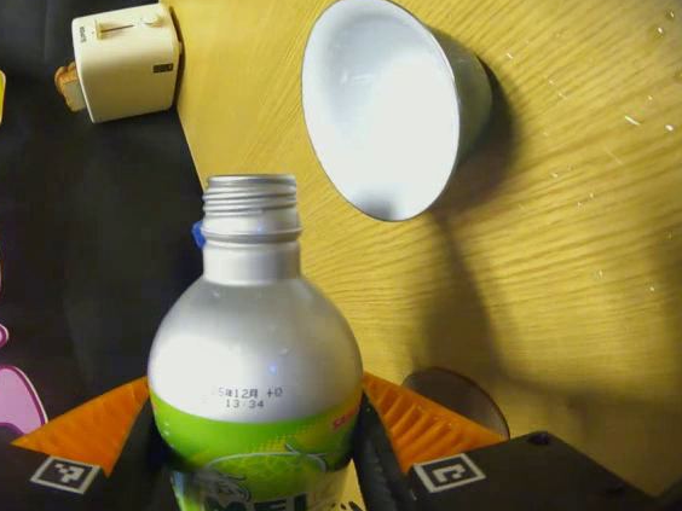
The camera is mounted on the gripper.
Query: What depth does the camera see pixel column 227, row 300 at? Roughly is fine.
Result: Around 4 inches.
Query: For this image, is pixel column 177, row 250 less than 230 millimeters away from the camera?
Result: no
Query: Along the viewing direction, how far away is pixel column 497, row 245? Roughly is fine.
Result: Pixel column 497, row 245 sits about 7 inches away.
